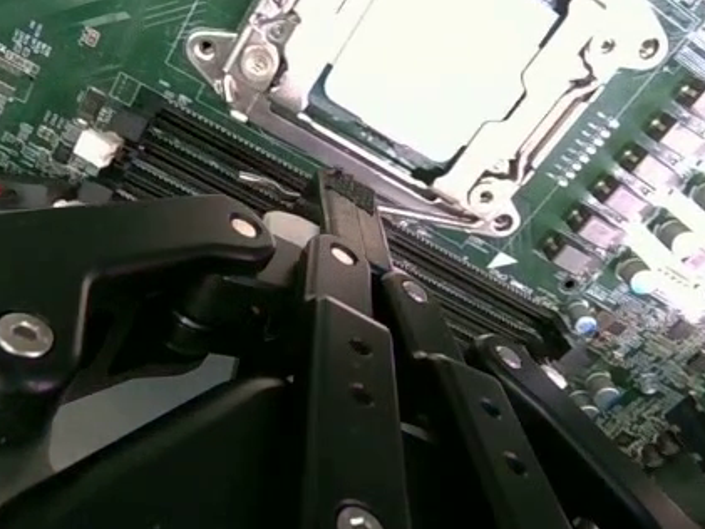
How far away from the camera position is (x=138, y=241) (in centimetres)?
9.6

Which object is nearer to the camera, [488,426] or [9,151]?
[488,426]

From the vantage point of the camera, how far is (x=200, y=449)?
75 millimetres

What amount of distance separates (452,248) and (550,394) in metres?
0.078

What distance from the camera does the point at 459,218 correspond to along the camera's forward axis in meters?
0.188

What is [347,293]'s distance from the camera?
0.114 m

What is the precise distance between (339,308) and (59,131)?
0.104 m

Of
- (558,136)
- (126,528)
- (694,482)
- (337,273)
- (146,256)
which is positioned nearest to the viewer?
(126,528)

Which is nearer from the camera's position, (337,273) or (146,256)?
(146,256)

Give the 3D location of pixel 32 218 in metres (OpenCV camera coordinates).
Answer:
(-0.044, -0.006, 0.088)

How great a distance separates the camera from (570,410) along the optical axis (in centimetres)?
12.1

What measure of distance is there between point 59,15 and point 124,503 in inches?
5.05

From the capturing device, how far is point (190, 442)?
2.97 inches

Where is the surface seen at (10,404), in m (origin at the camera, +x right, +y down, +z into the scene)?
(-0.036, 0.015, 0.066)

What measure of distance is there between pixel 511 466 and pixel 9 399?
64 mm

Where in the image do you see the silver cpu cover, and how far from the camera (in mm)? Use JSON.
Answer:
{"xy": [576, 47], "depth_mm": 164}

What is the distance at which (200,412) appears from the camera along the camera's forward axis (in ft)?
0.267

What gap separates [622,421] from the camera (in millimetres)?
239
